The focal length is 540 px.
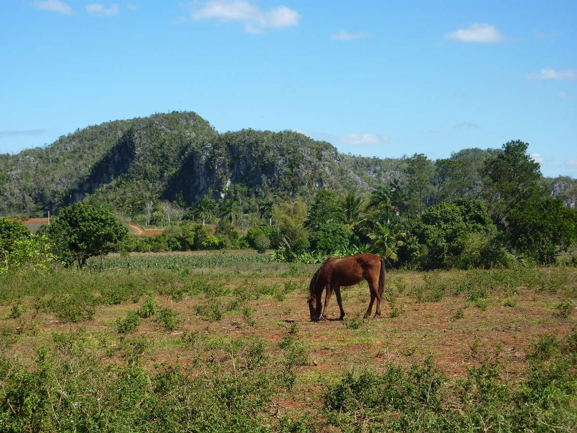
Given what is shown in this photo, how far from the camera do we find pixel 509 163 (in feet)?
176

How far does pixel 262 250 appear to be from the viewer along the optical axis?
2391 inches

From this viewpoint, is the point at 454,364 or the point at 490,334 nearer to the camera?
the point at 454,364

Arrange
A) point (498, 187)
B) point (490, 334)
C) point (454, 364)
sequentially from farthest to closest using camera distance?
point (498, 187) > point (490, 334) > point (454, 364)

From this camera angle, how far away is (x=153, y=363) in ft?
32.3

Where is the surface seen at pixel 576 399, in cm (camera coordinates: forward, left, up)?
(665, -356, -226)

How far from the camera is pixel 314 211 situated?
6200cm

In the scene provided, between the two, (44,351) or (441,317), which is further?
(441,317)

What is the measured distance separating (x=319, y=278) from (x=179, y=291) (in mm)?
8141

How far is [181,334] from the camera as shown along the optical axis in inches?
478

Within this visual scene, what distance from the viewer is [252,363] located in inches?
348

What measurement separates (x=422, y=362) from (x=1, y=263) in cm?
2448

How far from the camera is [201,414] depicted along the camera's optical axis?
669 centimetres

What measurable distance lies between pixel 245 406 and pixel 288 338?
3.59 meters

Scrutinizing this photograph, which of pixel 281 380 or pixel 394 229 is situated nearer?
pixel 281 380

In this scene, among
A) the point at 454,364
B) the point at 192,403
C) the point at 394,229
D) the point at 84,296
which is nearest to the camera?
the point at 192,403

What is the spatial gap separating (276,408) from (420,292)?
1097cm

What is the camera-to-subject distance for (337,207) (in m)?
59.4

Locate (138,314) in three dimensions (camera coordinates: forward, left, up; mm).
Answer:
(14945, 4165, -2730)

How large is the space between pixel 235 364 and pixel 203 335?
333 cm

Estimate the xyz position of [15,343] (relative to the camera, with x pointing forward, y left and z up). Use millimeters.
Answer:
(11625, 5888, -2734)

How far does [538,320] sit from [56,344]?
32.7 feet

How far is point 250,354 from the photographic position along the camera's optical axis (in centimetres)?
938
